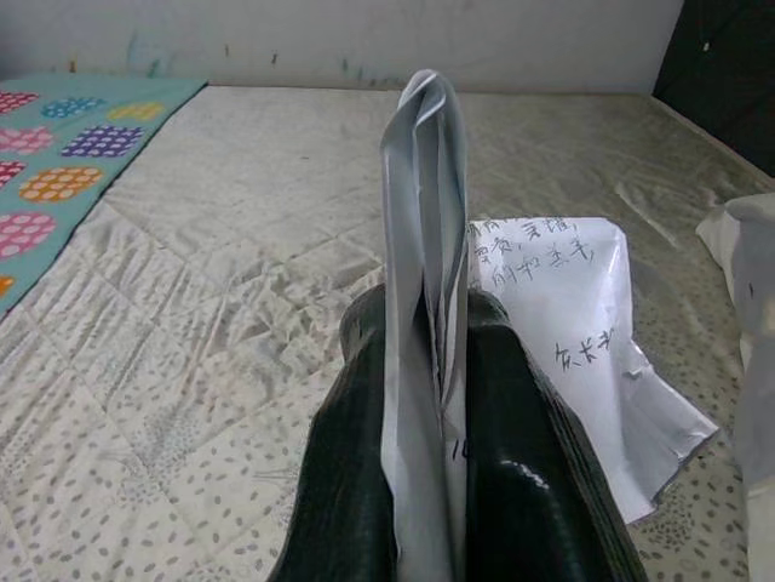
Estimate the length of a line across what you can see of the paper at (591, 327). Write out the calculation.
Real span ≈ 6.7 cm
Endpoints: (521, 218), (680, 463)
Apparent span = sqrt((680 - 521)^2 + (463 - 218)^2) = 292 px
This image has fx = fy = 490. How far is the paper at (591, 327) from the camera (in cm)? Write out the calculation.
Distance from the camera = focal length * real span / apparent span = 490 * 6.7 / 292 = 11.2 cm
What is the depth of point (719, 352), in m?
0.596
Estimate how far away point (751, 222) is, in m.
0.664
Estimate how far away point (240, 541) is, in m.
0.400
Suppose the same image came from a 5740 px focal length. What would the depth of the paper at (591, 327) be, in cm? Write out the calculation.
Distance from the camera = focal length * real span / apparent span = 5740 * 6.7 / 292 = 131.7 cm
